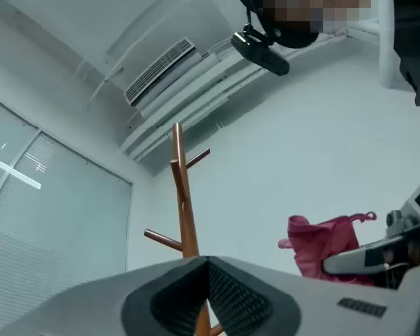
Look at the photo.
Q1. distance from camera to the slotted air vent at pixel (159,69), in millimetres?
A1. 1151

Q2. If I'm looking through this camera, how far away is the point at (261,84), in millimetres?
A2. 1539

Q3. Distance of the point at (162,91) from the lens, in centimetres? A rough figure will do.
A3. 129

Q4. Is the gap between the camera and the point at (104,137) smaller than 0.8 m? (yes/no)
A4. No

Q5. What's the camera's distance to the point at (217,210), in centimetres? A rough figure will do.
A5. 107

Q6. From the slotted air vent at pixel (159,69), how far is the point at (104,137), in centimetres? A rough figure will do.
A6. 84

